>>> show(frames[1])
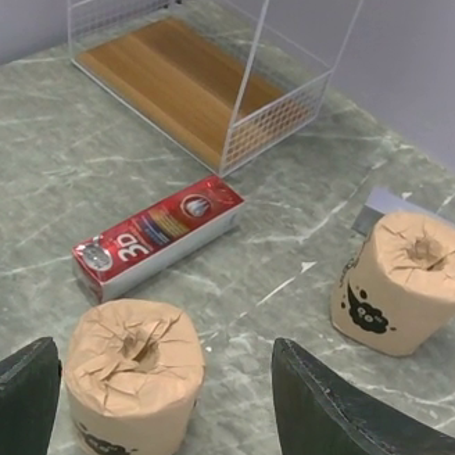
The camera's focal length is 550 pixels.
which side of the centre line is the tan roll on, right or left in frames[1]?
left

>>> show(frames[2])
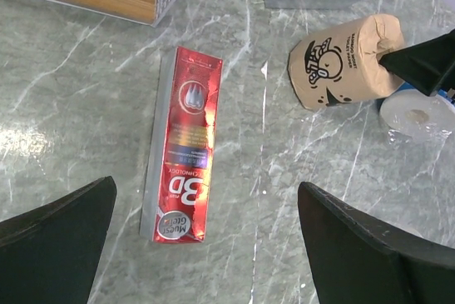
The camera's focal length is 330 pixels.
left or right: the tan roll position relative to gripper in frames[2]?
right

